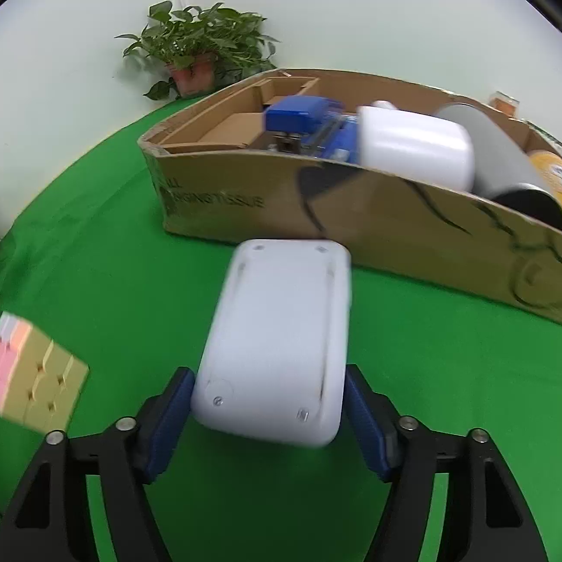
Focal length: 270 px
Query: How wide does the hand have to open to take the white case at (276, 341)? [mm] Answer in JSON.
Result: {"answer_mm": 58}
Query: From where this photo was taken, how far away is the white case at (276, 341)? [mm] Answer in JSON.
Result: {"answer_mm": 107}
